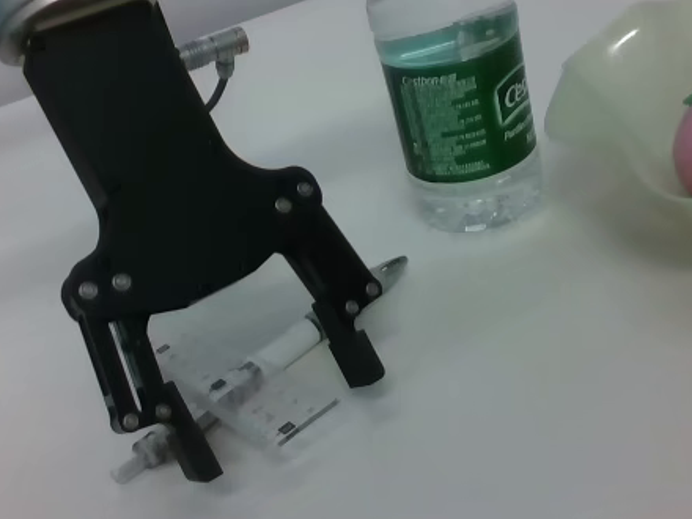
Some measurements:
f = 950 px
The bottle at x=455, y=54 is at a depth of 38 cm.
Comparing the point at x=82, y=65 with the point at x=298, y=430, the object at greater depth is the point at x=298, y=430.
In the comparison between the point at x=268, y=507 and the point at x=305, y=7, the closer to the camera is the point at x=268, y=507.
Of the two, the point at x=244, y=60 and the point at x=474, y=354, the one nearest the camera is the point at x=474, y=354.
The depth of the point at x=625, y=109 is 43 cm.
